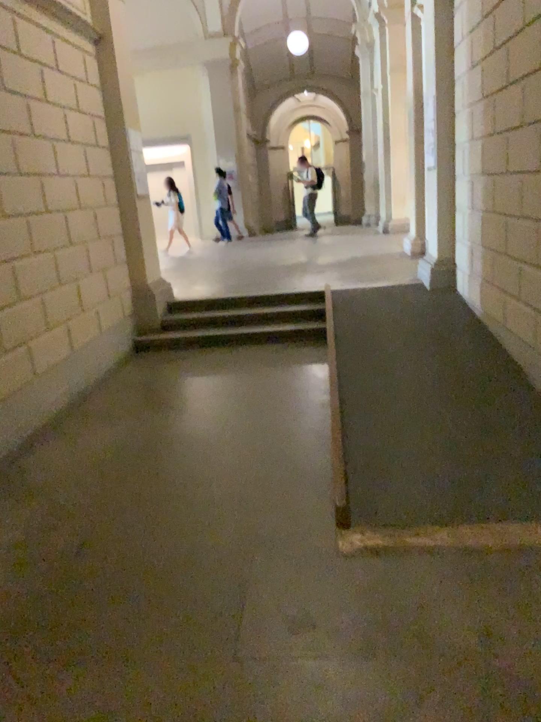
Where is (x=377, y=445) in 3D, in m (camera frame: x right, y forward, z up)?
(0.60, 3.33, -0.51)

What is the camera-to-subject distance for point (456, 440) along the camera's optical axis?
3307 millimetres

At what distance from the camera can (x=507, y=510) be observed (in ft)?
8.85

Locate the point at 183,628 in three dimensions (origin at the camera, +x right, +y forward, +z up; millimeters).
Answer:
(-311, 2172, -995)

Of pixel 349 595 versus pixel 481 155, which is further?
pixel 481 155

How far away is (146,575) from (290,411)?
1903 millimetres

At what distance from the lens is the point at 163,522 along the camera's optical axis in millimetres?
2916

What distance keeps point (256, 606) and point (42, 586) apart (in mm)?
929

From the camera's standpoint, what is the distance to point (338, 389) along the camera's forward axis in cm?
401

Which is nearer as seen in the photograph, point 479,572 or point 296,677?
point 296,677

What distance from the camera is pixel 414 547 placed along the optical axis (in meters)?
2.51

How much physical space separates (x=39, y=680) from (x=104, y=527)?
95 cm

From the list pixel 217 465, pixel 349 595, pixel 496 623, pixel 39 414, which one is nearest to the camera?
pixel 496 623

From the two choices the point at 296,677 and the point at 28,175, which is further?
the point at 28,175

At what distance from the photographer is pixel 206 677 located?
6.40ft

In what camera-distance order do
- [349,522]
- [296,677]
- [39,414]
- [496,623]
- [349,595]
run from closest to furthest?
1. [296,677]
2. [496,623]
3. [349,595]
4. [349,522]
5. [39,414]

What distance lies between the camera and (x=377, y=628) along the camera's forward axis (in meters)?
2.09

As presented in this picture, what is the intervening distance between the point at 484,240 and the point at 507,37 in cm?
143

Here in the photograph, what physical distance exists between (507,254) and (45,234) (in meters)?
3.36

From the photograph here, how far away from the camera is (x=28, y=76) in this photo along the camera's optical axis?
439cm

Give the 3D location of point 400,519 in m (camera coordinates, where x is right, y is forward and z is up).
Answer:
(0.59, 2.70, -0.74)

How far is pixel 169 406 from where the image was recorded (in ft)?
14.9

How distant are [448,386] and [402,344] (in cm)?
88
